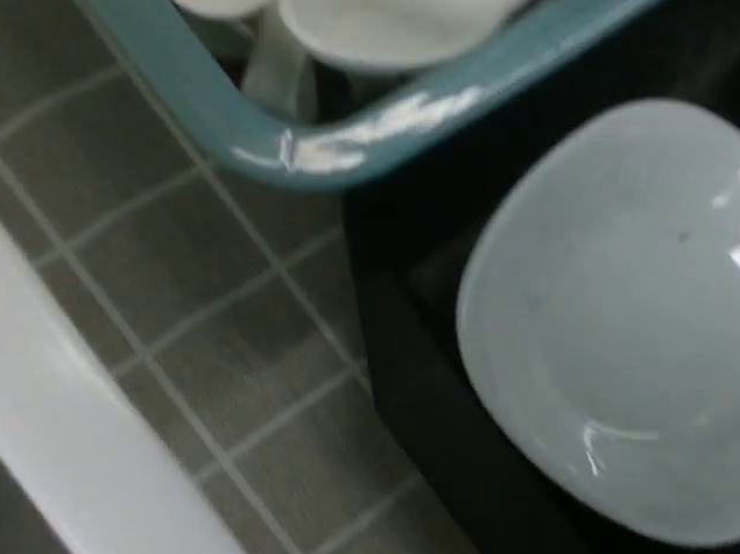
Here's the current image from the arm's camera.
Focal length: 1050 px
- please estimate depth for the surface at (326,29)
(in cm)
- 25.6 cm.
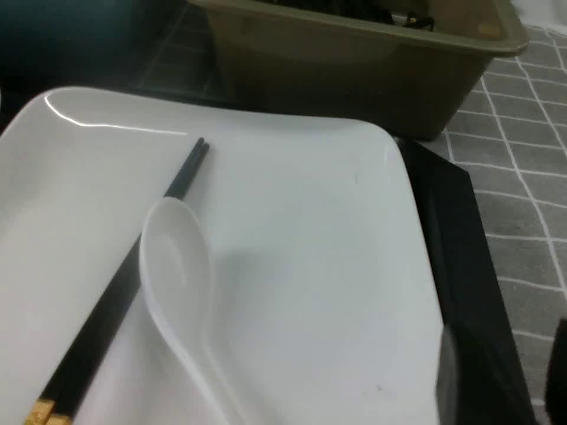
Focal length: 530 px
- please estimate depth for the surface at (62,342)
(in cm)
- 24.2 cm.
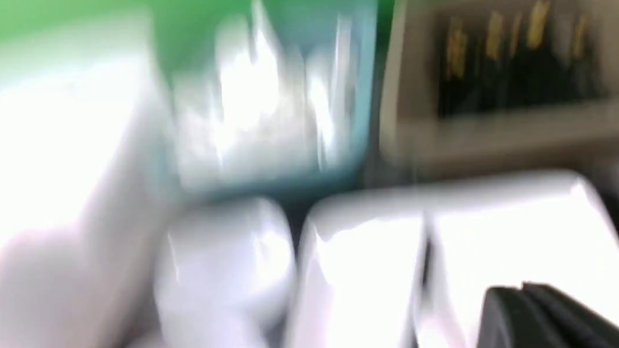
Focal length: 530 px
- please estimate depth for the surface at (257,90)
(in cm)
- 64.1 cm.
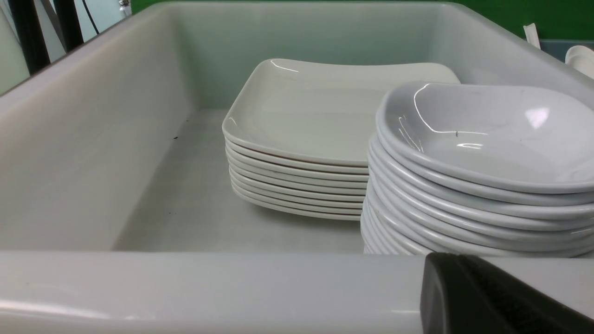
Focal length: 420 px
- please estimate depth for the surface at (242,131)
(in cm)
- 38.3 cm.
